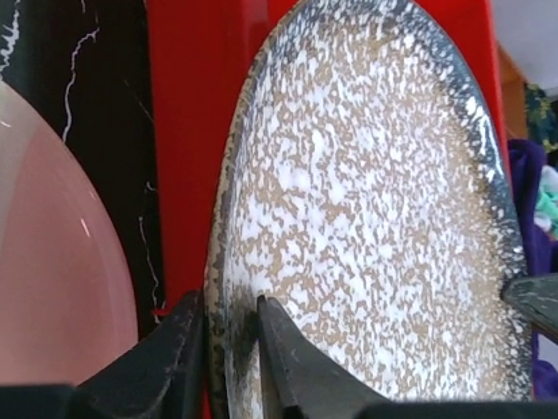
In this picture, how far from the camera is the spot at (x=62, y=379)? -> Approx. 7.4 inches
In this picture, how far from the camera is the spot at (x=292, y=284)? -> Approx. 6.6 inches
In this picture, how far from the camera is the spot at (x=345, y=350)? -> Approx. 7.4 inches
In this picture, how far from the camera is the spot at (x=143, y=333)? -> Approx. 8.8 inches
